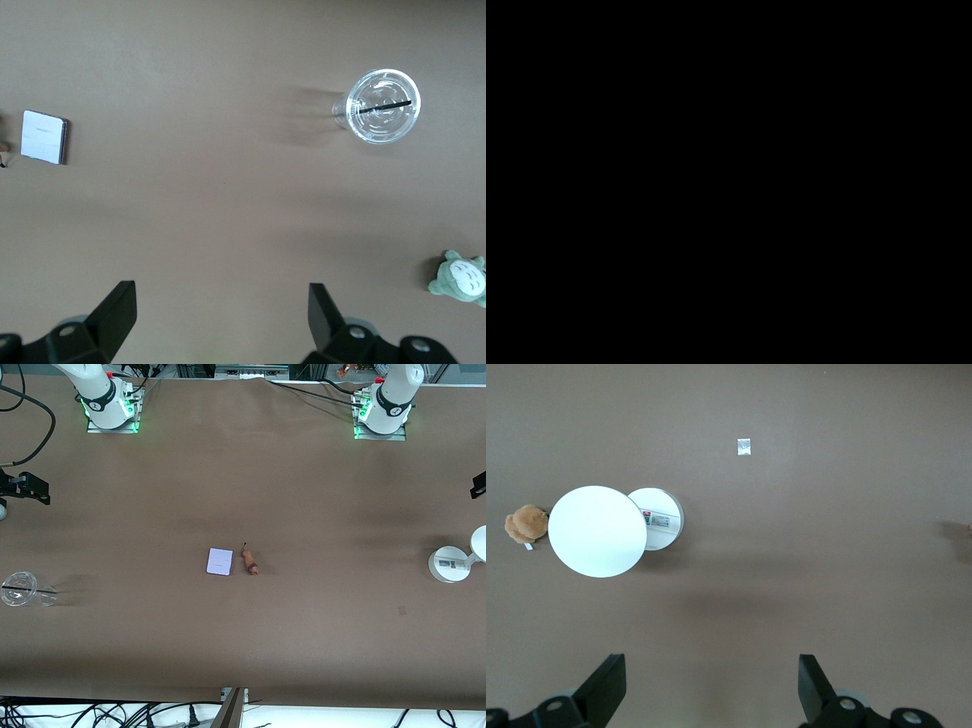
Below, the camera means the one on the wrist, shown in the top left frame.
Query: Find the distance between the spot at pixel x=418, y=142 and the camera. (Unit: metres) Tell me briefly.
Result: Estimated at 0.538 m.
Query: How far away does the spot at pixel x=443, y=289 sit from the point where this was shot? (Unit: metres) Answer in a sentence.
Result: Its depth is about 0.562 m.
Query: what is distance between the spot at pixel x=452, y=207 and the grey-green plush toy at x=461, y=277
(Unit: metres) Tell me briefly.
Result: Close to 0.130 m.
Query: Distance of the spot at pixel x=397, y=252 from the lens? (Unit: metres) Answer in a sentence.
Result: I'd estimate 0.583 m.
